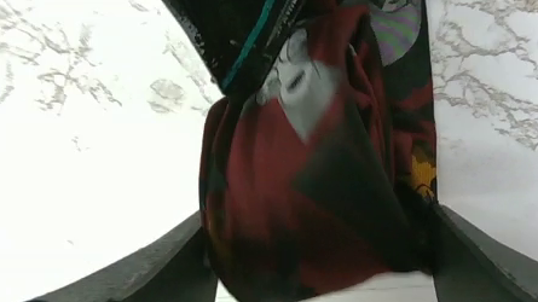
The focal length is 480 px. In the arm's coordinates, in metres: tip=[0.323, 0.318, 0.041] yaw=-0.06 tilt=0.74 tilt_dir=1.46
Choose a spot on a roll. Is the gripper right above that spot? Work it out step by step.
Roll: pixel (300, 213)
Going straight down, the gripper lands at: (326, 219)
Error right in the picture ≈ -0.008 m
Error up in the picture ≈ 0.009 m
Picture right, in the arm's axes = (cos(yaw), sin(yaw)) = (cos(-0.06), sin(-0.06)) = (0.998, -0.060)
Picture up, in the arm's axes = (-sin(yaw), cos(yaw)) = (0.060, 0.998)
Move = error right · picture right + error up · picture up = -0.008 · (0.998, -0.060) + 0.009 · (0.060, 0.998) = (-0.007, 0.009) m
Goal = tip + move = (0.323, 0.318) + (-0.007, 0.009) = (0.316, 0.327) m
Distance to move = √((-0.007)² + 0.009²) = 0.011 m
Lined up (within 0.02 m)? 0.011 < 0.02, so yes
